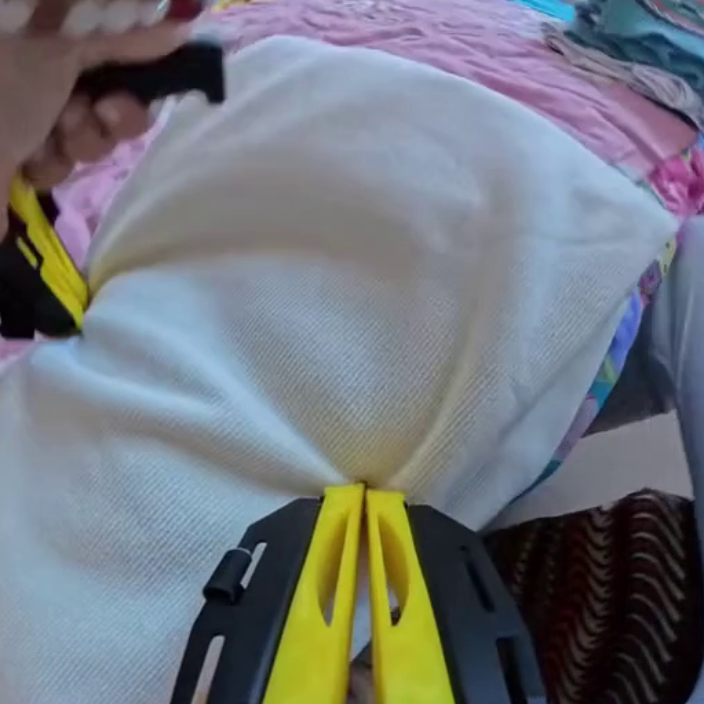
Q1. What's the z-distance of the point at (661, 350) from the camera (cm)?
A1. The point at (661, 350) sits 30.0 cm from the camera.

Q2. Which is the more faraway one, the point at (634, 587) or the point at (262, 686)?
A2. Between the point at (634, 587) and the point at (262, 686), the object deeper in the scene is the point at (634, 587).

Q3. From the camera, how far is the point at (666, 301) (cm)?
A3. The range from the camera to the point at (666, 301) is 30.0 cm.

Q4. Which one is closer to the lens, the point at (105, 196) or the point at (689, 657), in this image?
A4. Out of the point at (105, 196) and the point at (689, 657), closest to the camera is the point at (689, 657).

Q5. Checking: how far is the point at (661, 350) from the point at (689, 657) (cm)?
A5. The actual distance between the point at (661, 350) and the point at (689, 657) is close to 26.5 cm.

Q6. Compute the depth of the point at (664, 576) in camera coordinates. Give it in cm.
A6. The point at (664, 576) is at a depth of 18.0 cm.

